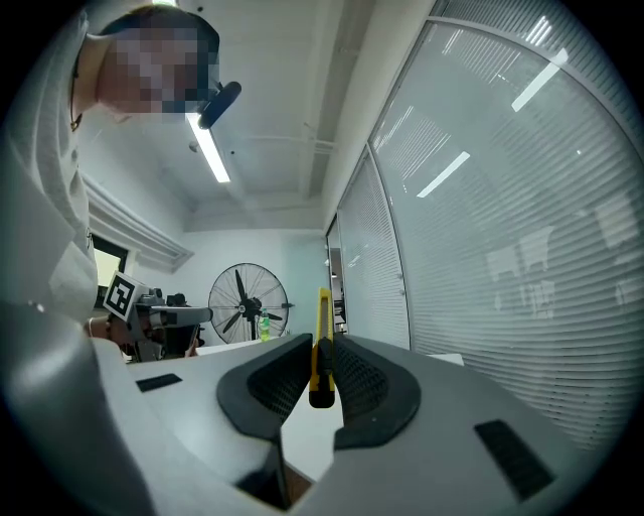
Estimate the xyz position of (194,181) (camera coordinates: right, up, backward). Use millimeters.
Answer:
(-2679, 1533, -2411)

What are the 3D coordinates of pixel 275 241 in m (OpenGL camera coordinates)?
(-0.972, 0.286, -2.972)

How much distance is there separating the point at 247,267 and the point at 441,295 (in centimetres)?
141.5

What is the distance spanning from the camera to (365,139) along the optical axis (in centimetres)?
121.4

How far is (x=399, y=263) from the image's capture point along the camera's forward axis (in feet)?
2.900

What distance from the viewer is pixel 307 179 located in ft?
9.872

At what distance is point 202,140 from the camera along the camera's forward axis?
1284 mm

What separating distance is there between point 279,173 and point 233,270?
2463mm

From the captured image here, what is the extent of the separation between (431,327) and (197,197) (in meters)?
4.467

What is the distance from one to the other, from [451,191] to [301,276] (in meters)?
2.608

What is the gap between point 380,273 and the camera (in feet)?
3.706

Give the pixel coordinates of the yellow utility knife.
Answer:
(323, 344)

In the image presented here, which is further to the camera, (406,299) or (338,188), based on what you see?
(338,188)

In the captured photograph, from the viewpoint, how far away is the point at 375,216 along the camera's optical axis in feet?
3.936

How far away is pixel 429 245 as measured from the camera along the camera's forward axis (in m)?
0.667

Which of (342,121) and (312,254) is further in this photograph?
(312,254)

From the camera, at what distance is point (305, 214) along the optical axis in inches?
131.22

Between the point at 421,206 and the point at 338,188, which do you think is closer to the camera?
the point at 421,206
